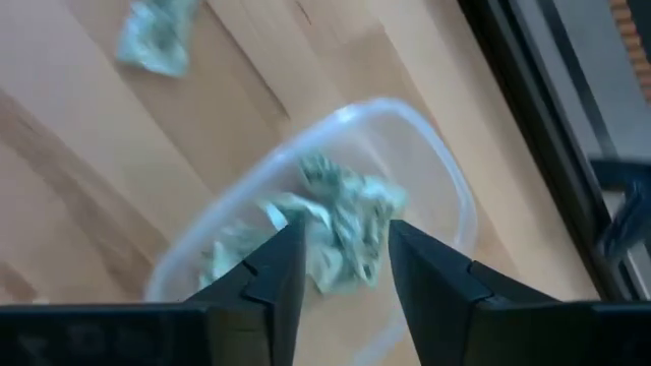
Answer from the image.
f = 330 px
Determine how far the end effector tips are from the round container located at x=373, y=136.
It measures 94mm.
